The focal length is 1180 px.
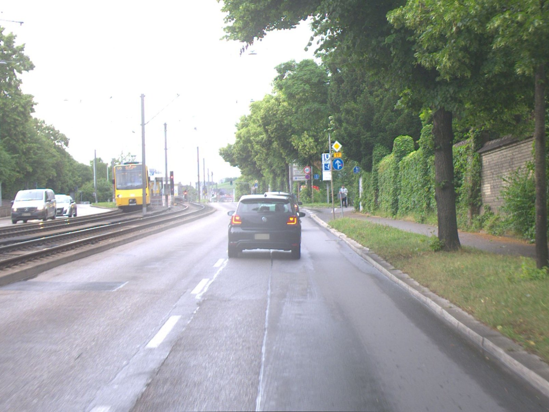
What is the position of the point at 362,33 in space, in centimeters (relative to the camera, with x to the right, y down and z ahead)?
(161, -316, 2165)

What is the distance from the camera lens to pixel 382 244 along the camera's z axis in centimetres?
2755

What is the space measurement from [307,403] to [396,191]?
48699 mm

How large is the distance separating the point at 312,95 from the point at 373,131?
19.4 m

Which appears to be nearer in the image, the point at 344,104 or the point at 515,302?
the point at 515,302

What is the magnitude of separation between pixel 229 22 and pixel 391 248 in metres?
6.13

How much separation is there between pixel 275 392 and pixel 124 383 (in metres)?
1.18

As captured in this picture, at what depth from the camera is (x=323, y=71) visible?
72696 millimetres

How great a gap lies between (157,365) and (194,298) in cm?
581

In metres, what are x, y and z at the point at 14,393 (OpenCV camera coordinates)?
(-1.90, 1.36, 8.58)

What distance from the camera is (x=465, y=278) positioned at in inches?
648

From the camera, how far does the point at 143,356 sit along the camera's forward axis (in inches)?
412

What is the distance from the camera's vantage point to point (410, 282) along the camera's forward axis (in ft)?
61.2

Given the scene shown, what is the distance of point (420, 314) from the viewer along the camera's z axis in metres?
14.1

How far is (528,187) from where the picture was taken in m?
28.6

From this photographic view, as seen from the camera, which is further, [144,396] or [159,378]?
[159,378]

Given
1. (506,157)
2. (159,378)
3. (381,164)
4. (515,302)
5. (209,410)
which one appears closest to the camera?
(209,410)

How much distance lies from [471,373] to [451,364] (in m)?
0.55

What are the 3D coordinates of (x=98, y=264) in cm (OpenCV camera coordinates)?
(-334, 110, 2229)

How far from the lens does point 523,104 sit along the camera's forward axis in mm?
26170

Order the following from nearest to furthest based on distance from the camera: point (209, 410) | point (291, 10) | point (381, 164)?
point (209, 410) → point (291, 10) → point (381, 164)

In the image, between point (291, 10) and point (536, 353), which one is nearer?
point (536, 353)

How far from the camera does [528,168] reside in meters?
29.7
